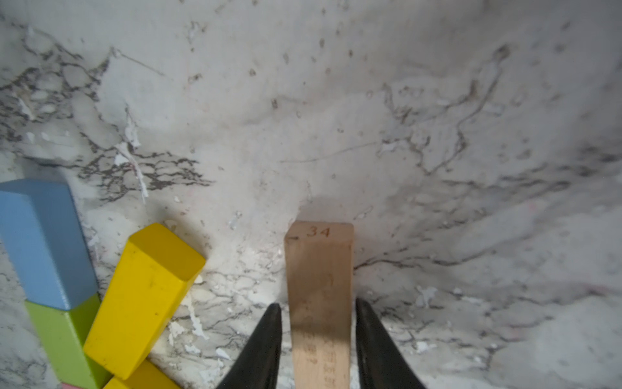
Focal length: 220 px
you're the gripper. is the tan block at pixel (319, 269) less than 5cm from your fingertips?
yes
